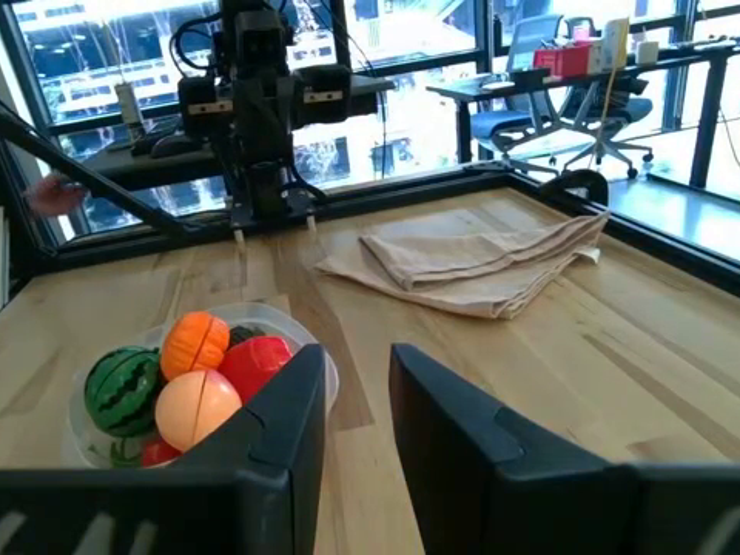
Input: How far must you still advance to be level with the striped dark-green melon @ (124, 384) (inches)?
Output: Roughly 6.9 inches.
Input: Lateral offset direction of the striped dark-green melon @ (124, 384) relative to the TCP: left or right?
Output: Should be left.
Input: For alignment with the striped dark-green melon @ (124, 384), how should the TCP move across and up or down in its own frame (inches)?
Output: It's 5.2 inches left and 4.6 inches down in the gripper's frame.
